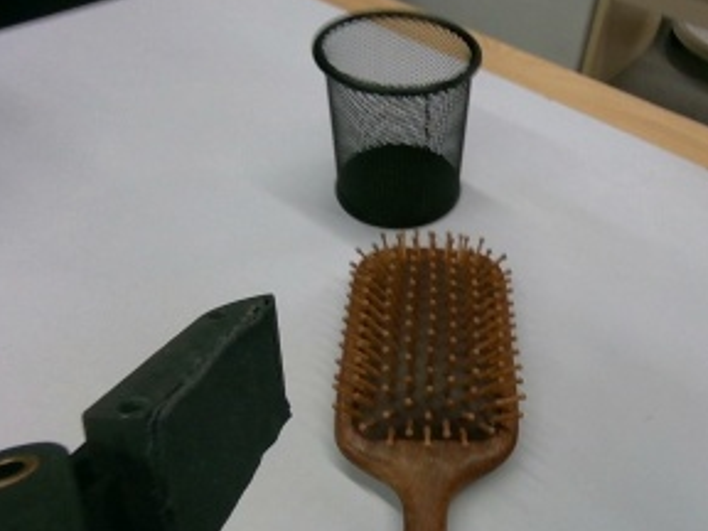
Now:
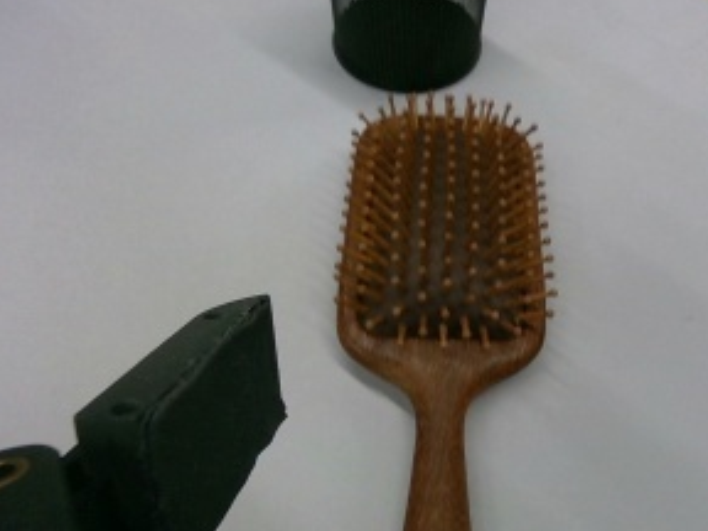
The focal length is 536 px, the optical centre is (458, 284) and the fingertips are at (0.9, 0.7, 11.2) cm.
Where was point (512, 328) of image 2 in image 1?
[487, 428]
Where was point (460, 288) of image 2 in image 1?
[442, 394]
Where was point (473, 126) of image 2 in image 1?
[451, 257]
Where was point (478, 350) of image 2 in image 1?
[458, 449]
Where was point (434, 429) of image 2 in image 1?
[419, 522]
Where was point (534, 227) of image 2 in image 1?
[505, 340]
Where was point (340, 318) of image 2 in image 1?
[337, 422]
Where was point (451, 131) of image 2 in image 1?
[432, 262]
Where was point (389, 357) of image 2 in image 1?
[380, 457]
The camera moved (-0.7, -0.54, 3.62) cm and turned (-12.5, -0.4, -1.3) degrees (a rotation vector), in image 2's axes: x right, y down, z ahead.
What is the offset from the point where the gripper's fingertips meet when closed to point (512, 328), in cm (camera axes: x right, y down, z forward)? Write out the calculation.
Match in image 1: (487, 428)
Lens distortion: small
With the camera's turn undone = (487, 428) rotated by (12.5, 0.4, 1.3) degrees = (488, 308)
Disparity in x = 488 − 512 = -24 px
Pixels from centre = 488 − 458 = 30 px
Depth = (focal length × move right − pixels from centre × move ahead) ÷ disparity = (536 × (-0.7) − 30 × 3.62) ÷ (-24) = (-375.2 − 108.6) ÷ (-24) = -483.8 ÷ (-24) = 20.2 cm
Right of the camera = (x − centre x) × depth ÷ focal length = (512 − 458) × 20.2 ÷ 536 = 2.0 cm
Down from the camera = (y − centre y) × depth ÷ focal length = (328 − 284) × 20.2 ÷ 536 = 1.7 cm
Offset = (right, down, depth) − fingertips = (2.0, 1.7, 20.2) − (0.9, 0.7, 11.2) = (1.1, 1.0, 9.0) cm
Between the fingers? no
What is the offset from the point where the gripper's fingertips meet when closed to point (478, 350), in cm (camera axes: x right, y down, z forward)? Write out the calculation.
Match in image 1: (458, 449)
Lens distortion: small
With the camera's turn undone = (458, 449) rotated by (12.5, 0.4, 1.3) degrees = (459, 327)
Disparity in y = 327 − 350 = -23 px
Pixels from centre = 327 − 284 = 43 px
Depth = (focal length × move down − pixels from centre × move ahead) ÷ disparity = (536 × (-0.54) − 43 × 3.62) ÷ (-23) = (-289.44 − 155.66) ÷ (-23) = -445.1 ÷ (-23) = 19.4 cm
Right of the camera = (x − centre x) × depth ÷ focal length = (478 − 458) × 19.4 ÷ 536 = 0.7 cm
Down from the camera = (y − centre y) × depth ÷ focal length = (350 − 284) × 19.4 ÷ 536 = 2.4 cm
Offset = (right, down, depth) − fingertips = (0.7, 2.4, 19.4) − (0.9, 0.7, 11.2) = (-0.2, 1.7, 8.2) cm
Between the fingers? no
